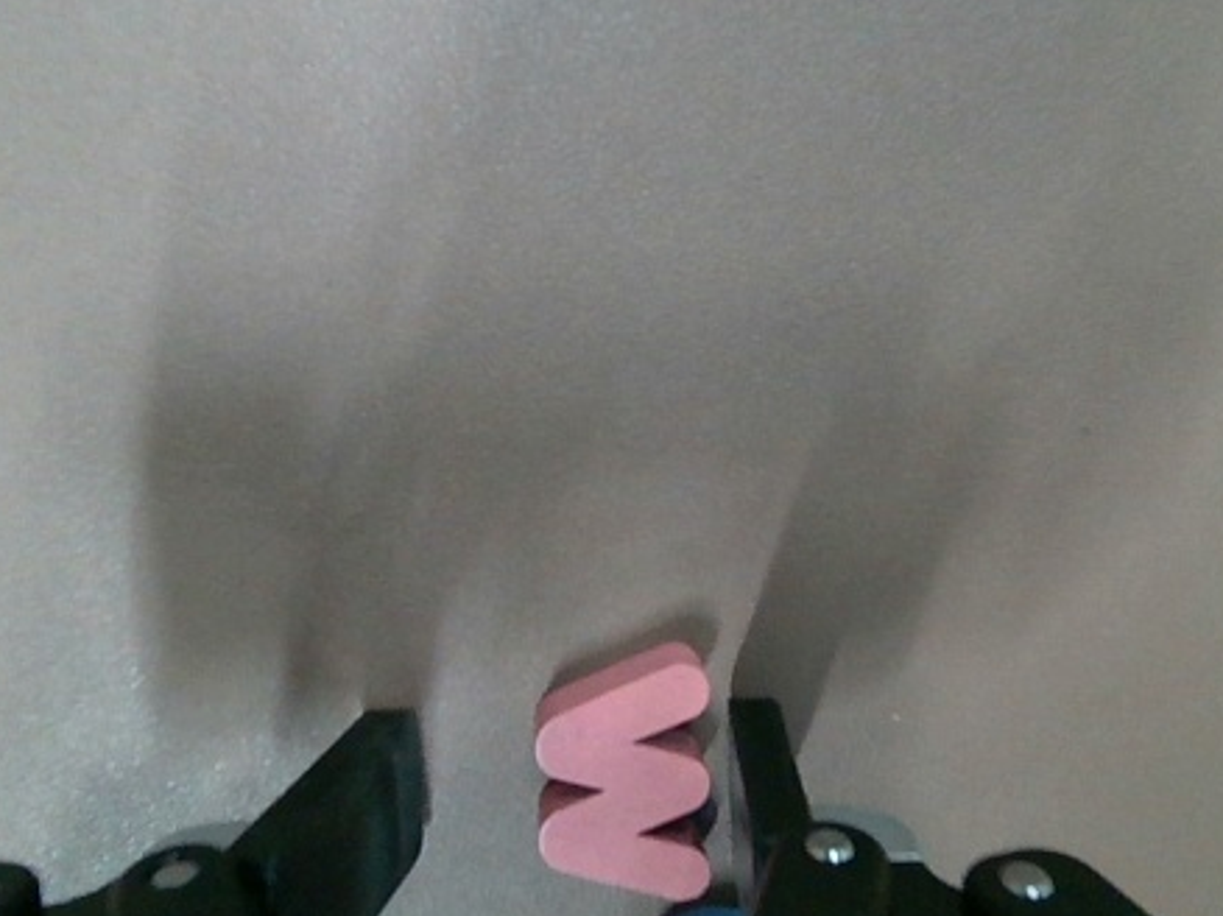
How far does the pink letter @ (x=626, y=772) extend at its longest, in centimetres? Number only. 3.3
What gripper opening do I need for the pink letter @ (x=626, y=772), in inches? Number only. 0.9
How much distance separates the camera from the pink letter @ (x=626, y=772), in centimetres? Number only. 14.8
